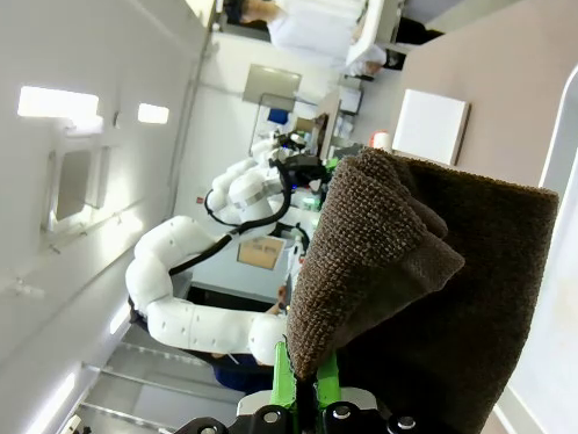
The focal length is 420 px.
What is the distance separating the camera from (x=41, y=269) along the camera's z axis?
2650mm

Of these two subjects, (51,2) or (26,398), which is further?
(26,398)

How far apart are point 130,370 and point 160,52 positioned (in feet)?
11.54

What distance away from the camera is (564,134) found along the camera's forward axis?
353 millimetres

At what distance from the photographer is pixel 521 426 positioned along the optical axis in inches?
12.40

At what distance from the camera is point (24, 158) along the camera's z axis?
224.7 cm

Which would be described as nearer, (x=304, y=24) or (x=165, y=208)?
(x=304, y=24)

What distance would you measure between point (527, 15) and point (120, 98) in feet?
12.13

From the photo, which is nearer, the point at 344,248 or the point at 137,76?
the point at 344,248

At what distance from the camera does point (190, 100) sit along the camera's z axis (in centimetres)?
596.3

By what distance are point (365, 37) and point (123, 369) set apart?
13.368ft

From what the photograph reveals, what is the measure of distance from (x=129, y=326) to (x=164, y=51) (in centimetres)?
331.8

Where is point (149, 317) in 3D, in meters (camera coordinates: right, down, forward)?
(-0.344, 0.244, 0.982)

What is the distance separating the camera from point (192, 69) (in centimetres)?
566.2

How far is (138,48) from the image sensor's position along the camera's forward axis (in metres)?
3.68

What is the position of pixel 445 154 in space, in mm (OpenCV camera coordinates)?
(252, -103, 652)

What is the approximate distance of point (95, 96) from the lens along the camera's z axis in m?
3.05
